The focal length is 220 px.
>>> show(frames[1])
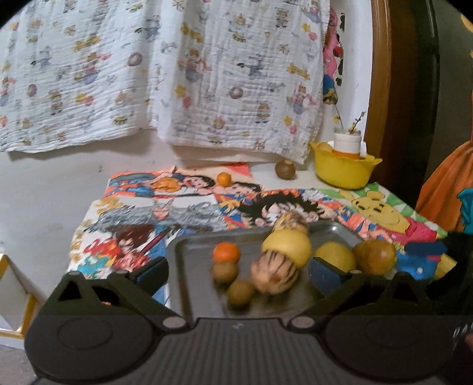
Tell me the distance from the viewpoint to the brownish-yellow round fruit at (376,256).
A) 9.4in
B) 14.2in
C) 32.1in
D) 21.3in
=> A) 9.4in
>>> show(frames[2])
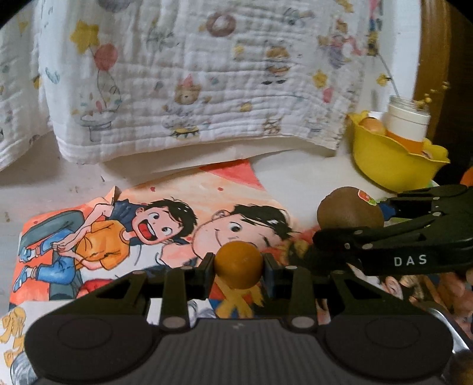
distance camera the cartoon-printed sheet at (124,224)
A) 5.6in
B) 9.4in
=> B) 9.4in
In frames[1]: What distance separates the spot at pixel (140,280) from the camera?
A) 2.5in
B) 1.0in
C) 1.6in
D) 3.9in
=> D) 3.9in
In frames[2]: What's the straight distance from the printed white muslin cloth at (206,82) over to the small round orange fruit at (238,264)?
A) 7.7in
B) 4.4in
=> A) 7.7in
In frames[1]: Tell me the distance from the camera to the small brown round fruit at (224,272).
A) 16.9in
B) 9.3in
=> B) 9.3in
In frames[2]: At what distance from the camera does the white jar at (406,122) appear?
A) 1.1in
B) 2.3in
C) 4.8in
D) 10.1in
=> D) 10.1in
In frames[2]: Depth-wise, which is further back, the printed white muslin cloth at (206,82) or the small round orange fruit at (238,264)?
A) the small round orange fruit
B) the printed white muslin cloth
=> B) the printed white muslin cloth
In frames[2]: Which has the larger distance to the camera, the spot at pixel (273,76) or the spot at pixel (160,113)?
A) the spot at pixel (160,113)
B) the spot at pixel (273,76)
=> B) the spot at pixel (273,76)
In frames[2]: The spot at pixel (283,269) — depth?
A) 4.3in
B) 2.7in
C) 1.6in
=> A) 4.3in
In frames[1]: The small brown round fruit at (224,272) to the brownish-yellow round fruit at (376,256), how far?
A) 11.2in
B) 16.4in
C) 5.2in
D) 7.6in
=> D) 7.6in
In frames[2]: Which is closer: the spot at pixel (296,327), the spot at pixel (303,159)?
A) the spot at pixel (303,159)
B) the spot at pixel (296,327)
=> B) the spot at pixel (296,327)
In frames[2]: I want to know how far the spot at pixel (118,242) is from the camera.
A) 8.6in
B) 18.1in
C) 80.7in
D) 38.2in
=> A) 8.6in
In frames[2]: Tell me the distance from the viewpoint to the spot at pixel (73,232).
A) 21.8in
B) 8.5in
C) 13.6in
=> B) 8.5in
